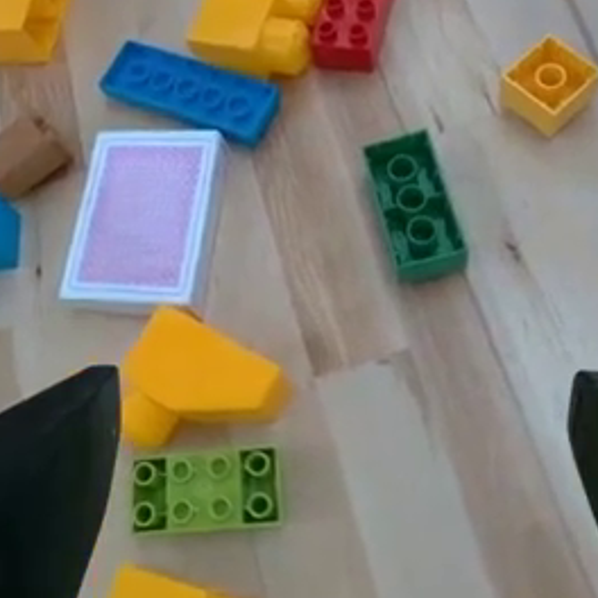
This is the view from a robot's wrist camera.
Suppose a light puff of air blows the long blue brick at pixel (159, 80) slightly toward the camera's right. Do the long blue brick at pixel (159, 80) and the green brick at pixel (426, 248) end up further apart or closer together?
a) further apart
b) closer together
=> b) closer together
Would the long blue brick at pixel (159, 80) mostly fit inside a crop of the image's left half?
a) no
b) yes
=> b) yes
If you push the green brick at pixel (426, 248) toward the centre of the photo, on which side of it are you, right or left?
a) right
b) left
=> a) right
